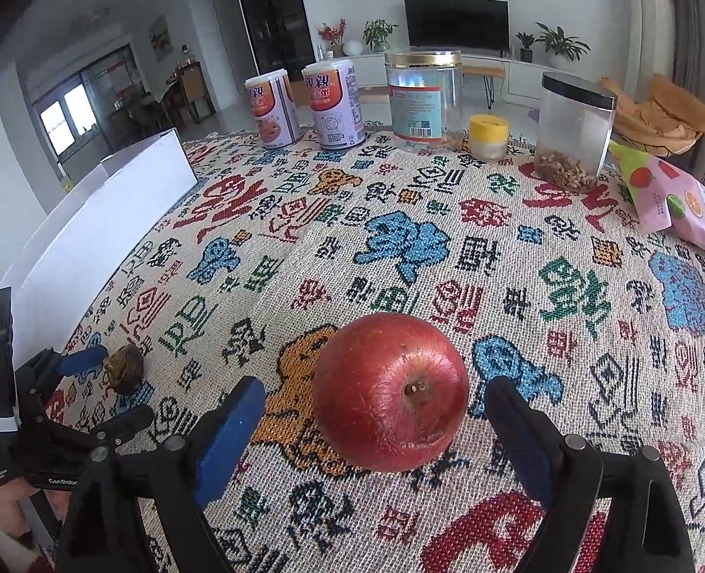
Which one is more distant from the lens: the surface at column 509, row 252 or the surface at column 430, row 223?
The surface at column 430, row 223.
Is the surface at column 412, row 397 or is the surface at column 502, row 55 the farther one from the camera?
The surface at column 502, row 55.
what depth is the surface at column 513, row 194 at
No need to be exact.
10 inches.
